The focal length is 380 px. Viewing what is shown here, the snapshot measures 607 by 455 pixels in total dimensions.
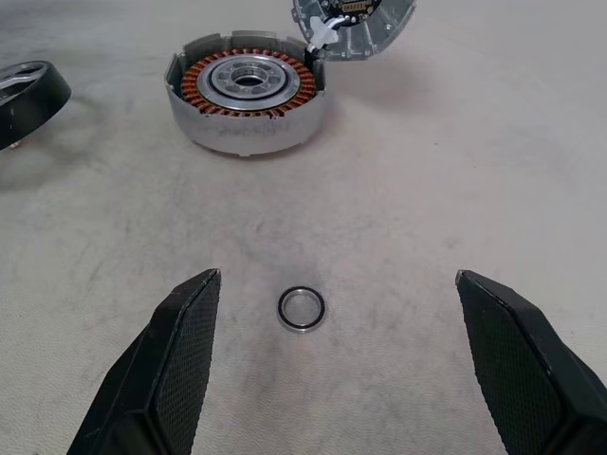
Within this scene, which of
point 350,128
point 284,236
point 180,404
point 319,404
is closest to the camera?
point 180,404

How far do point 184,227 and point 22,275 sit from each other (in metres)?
0.07

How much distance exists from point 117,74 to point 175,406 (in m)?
0.25

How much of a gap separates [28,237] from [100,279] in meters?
0.04

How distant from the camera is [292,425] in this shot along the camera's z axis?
0.12 meters

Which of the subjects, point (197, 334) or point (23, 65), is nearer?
point (197, 334)

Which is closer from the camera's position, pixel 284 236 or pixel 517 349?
pixel 517 349

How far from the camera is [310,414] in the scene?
0.416 feet

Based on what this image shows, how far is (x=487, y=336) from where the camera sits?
87mm

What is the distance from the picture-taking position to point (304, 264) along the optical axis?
16.3 centimetres

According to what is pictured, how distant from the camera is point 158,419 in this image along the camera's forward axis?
60 mm

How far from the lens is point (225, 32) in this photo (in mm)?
290

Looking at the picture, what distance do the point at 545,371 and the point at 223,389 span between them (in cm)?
10.1

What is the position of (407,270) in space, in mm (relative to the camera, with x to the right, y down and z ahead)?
(48, 19, 163)

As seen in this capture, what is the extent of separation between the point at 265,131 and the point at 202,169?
0.04m

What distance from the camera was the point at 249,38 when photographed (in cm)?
23.6

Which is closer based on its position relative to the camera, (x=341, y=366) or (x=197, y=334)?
(x=197, y=334)

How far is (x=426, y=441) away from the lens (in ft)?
0.40

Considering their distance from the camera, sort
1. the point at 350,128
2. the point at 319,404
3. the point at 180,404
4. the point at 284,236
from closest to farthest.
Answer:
the point at 180,404
the point at 319,404
the point at 284,236
the point at 350,128

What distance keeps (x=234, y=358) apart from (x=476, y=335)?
8.4 centimetres

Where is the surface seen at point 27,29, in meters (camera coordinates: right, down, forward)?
(-0.208, -0.151, 0.283)

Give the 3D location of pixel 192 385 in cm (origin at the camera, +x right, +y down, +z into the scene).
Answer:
(-2.2, 3.3, 7.8)

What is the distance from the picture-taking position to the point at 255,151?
0.20 m
